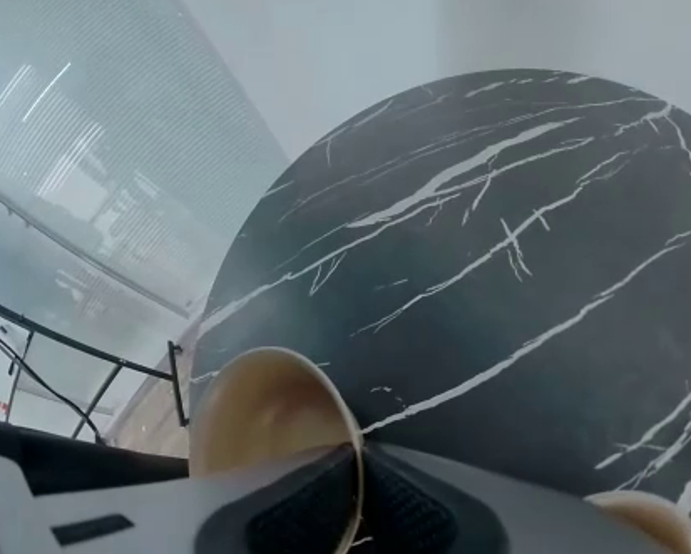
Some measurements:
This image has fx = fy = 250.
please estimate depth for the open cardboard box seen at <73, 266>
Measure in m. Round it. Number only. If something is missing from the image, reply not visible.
not visible

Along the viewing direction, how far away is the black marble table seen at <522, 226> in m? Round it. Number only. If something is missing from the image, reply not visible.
0.17

